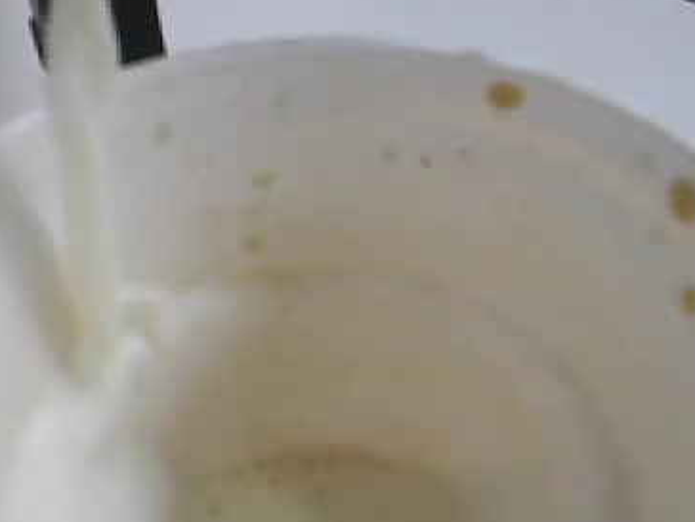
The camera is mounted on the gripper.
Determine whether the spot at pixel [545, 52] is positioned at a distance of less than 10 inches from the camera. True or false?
False.
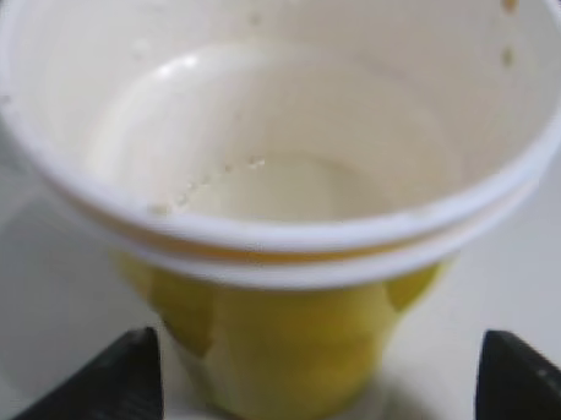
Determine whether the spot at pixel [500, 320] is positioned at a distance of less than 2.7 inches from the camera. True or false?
False.
